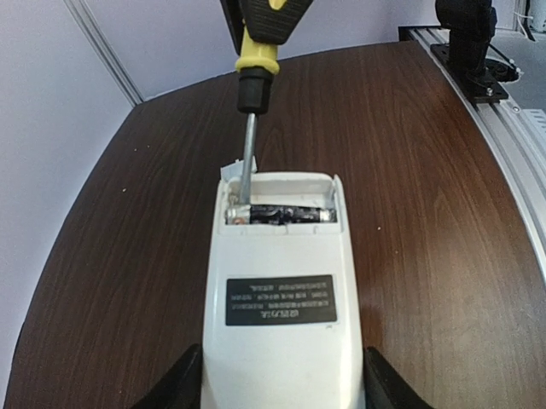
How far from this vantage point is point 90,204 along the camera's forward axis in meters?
0.449

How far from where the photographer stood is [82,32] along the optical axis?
1.645 ft

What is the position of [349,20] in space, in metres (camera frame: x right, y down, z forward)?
(0.146, -0.410, 0.504)

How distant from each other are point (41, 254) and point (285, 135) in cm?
48.9

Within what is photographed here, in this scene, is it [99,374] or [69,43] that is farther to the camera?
[69,43]

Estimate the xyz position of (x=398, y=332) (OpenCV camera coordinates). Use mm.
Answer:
(95, 96, 203)

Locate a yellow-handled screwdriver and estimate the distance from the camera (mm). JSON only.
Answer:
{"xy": [256, 60], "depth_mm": 105}

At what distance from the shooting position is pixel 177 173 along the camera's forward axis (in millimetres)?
411

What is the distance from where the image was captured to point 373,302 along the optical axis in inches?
8.84

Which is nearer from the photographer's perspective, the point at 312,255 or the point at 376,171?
the point at 312,255

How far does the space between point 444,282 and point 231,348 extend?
0.203m

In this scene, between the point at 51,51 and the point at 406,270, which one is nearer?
the point at 406,270

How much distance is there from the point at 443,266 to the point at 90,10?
0.867 metres

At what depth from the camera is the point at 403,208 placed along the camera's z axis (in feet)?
0.879

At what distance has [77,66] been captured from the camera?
50.1 cm

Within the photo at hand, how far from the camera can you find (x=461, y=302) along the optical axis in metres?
0.198

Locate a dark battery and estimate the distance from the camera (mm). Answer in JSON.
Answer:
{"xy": [287, 215], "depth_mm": 113}

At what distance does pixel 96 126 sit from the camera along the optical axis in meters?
0.569

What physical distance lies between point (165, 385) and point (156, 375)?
0.221 metres
